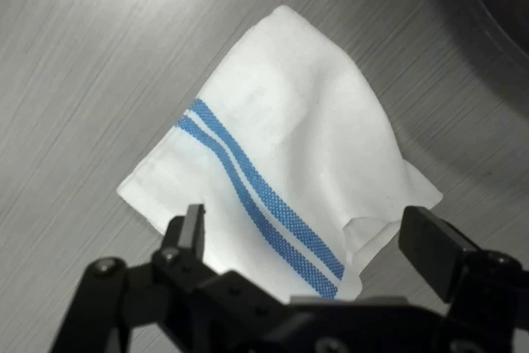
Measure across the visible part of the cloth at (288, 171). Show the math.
Actual size ≈ 15.5 cm
Endpoints: (197, 97), (381, 247)
Size in pixels = √((381 − 197)² + (247 − 97)²) = 237 px
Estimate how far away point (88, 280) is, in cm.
10.1
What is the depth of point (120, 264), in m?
0.108
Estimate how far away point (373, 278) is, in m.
0.265
